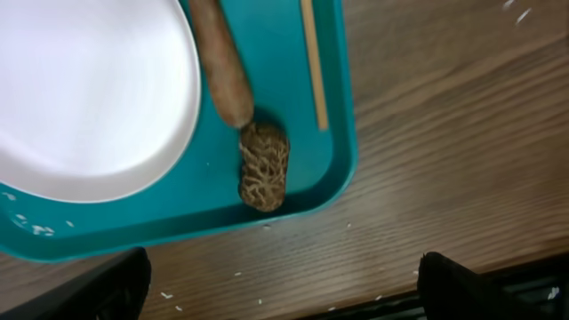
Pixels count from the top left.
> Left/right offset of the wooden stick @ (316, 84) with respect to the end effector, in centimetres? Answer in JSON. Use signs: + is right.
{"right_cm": 2.3}
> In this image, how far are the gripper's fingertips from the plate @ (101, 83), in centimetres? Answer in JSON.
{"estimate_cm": 18.5}
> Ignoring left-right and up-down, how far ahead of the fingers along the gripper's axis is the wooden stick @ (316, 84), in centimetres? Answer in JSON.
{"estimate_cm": 13.5}
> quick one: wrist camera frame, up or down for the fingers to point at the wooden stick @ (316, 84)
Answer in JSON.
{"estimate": "up"}
